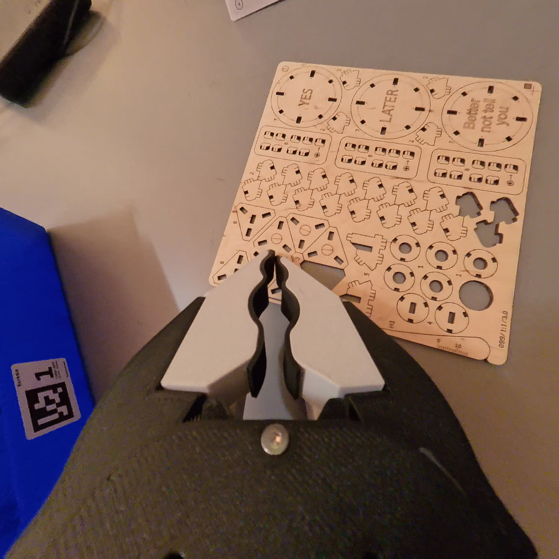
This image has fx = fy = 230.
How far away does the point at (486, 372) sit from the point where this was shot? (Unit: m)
About 0.132 meters.

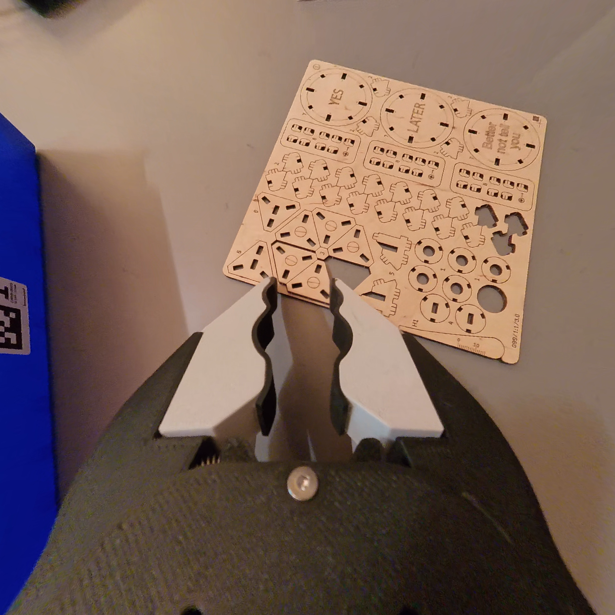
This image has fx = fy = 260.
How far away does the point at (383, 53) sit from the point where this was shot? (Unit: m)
About 0.207 meters.

